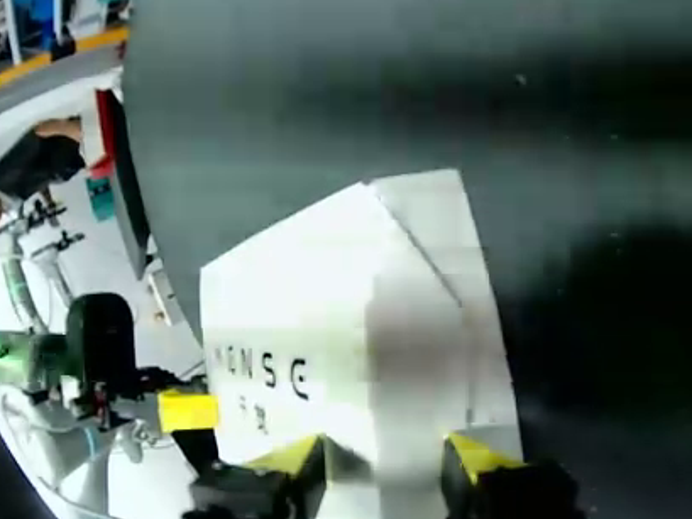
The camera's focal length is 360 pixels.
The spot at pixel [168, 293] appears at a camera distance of 2.546 meters.
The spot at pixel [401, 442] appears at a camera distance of 0.088 meters.
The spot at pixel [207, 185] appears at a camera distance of 0.313 meters.
